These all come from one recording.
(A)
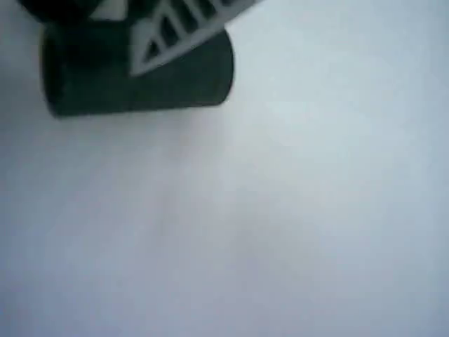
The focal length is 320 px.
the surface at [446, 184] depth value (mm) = 145
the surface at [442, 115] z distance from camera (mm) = 138
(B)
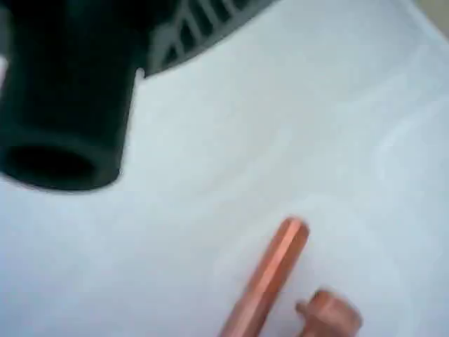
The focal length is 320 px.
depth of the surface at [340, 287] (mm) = 278
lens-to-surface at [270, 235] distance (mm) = 261
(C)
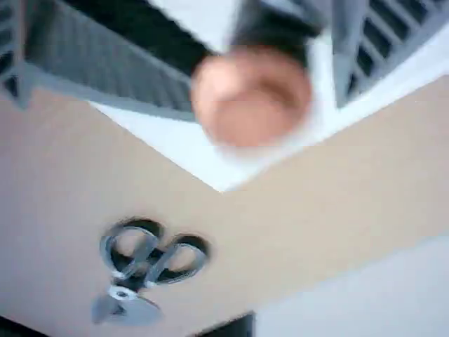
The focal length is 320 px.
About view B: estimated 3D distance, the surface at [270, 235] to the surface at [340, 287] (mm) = 81
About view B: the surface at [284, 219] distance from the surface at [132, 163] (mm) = 127
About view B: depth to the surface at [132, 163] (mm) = 238
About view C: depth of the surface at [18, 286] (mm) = 277
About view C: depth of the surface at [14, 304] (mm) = 275
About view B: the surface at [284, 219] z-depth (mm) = 258
